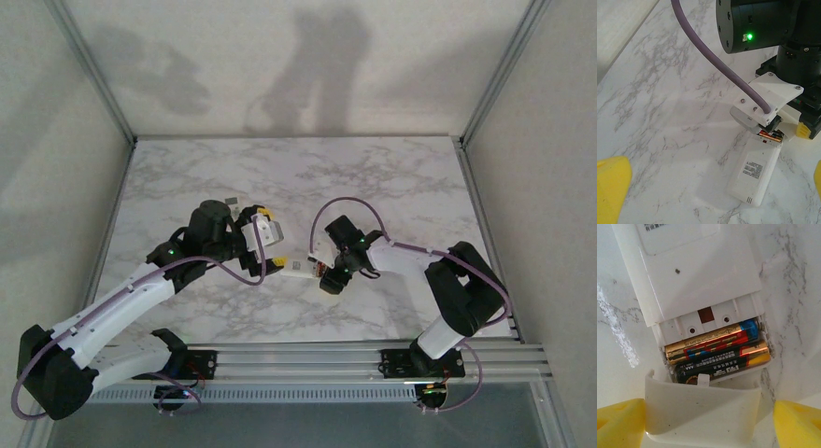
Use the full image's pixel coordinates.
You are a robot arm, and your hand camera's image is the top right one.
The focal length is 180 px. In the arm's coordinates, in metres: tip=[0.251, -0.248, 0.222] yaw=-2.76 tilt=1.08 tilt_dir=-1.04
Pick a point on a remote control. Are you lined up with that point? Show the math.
Remote control: at (755, 175)
Spot straight below the gripper: (762, 202)
Error right in the image ~ -0.006 m
Error up in the image ~ 0.037 m
Image right, in the arm's axes = (cos(yaw), sin(yaw)) = (cos(-2.76), sin(-2.76)) = (-0.928, -0.372)
Image up, in the arm's axes = (-sin(yaw), cos(yaw)) = (0.372, -0.928)
Move = error right * image right + error up * image up = -0.006 * (-0.928, -0.372) + 0.037 * (0.372, -0.928) = (0.019, -0.032) m
Goal = tip + move = (0.251, -0.248) + (0.019, -0.032) = (0.270, -0.280) m
Length of the move = sqrt(0.019**2 + (-0.032)**2) = 0.037 m
Lined up (within 0.02 m)? 0.037 >= 0.02, so no
